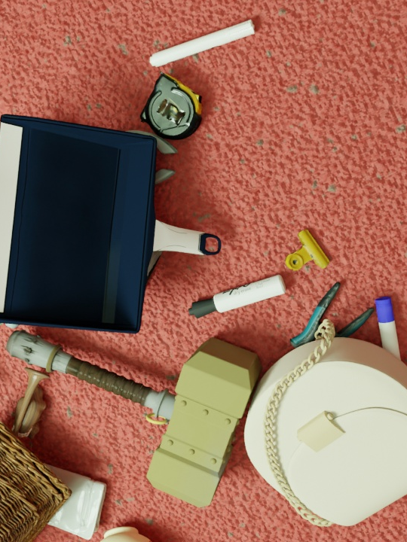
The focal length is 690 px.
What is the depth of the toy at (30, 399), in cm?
97.2
